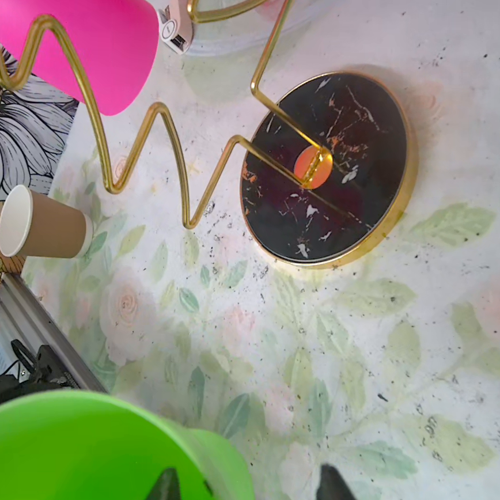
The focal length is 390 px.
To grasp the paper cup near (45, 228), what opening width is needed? Somewhere near 73 millimeters.
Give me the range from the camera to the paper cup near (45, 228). 487 millimeters, roughly.
